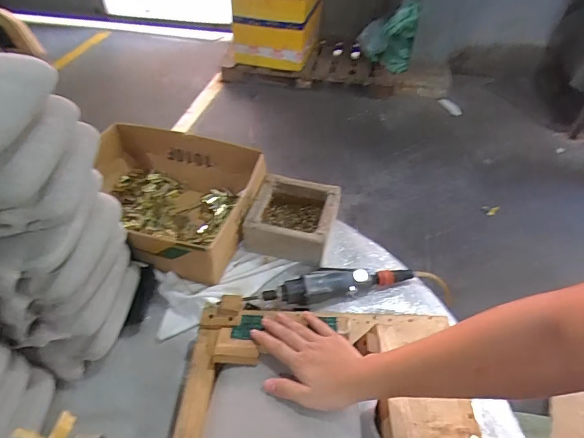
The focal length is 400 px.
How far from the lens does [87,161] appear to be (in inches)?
22.61

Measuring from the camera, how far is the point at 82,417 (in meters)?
0.618

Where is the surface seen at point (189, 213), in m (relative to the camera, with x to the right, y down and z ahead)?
(-0.230, -0.012, 0.895)

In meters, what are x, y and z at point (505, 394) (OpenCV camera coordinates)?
(0.215, 0.177, 0.402)

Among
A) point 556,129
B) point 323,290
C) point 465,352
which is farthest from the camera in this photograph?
point 556,129

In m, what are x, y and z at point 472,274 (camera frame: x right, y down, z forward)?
(0.815, 0.250, 1.794)

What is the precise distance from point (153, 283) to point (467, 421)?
0.571 m

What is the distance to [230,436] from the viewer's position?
0.492 m

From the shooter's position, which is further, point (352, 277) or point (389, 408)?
point (352, 277)

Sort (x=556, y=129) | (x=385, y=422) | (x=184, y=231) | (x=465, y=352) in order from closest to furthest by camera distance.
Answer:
(x=465, y=352) → (x=385, y=422) → (x=184, y=231) → (x=556, y=129)

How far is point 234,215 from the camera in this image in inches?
29.58

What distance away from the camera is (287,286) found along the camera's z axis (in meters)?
0.717

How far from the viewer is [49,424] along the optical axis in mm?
595

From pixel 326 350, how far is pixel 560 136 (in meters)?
2.390

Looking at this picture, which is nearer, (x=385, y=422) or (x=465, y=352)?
(x=465, y=352)

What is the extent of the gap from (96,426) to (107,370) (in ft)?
0.274

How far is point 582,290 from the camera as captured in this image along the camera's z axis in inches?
13.95

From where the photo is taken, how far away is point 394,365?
48.1 cm

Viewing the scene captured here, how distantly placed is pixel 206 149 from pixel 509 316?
72.7cm

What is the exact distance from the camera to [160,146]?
0.977 m

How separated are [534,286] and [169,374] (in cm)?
173.4

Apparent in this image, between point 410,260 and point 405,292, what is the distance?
111.2cm

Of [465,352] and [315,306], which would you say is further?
[315,306]
